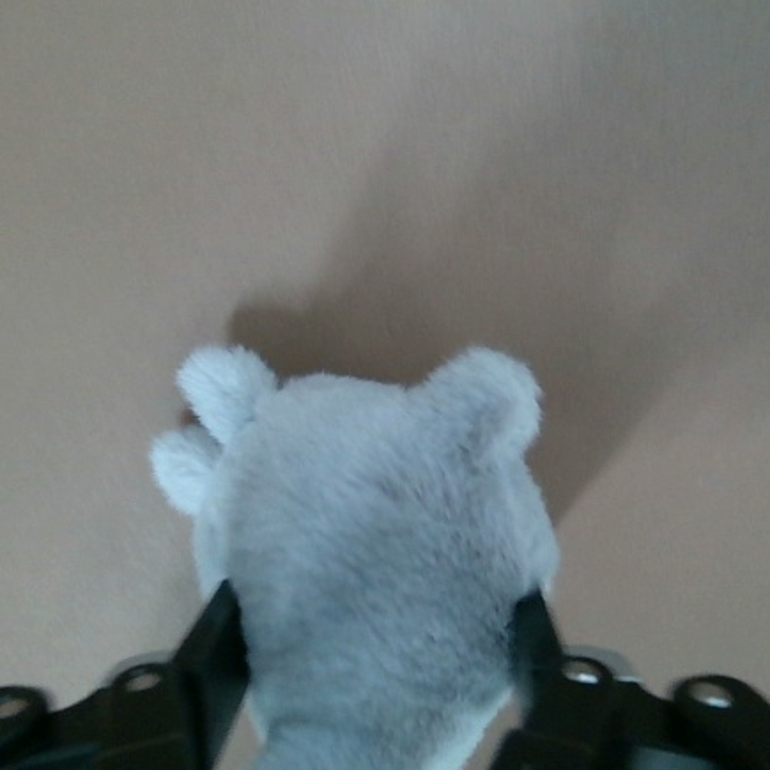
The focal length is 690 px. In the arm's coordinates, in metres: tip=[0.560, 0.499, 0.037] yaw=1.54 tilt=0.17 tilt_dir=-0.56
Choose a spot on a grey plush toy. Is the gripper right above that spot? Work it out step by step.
Grey plush toy: at (369, 549)
Spot straight below the gripper: (378, 606)
Offset right in the picture ≈ 0.002 m
Offset up in the picture ≈ 0.028 m
Picture right, in the arm's axes = (cos(yaw), sin(yaw)) = (cos(1.54), sin(1.54)) = (0.031, 1.000)
Picture up, in the arm's axes = (-sin(yaw), cos(yaw)) = (-1.000, 0.031)
Move = offset right × picture right + offset up × picture up = 0.002 × (0.031, 1.000) + 0.028 × (-1.000, 0.031) = (-0.028, 0.003) m
Target = tip + move = (0.560, 0.499) + (-0.028, 0.003) = (0.532, 0.502) m
Distance to move = √((-0.028)² + 0.003²) = 0.028 m
Lined up (within 0.02 m)? 0.028 ≥ 0.02, so no
